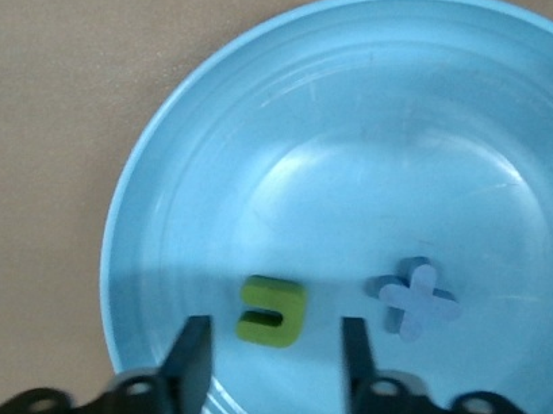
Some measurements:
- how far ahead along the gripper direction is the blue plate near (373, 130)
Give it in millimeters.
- 27 mm
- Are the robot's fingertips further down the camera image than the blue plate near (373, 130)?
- yes
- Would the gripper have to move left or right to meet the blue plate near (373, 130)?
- right
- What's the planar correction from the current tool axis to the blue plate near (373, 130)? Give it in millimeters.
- 34 mm right and 73 mm up
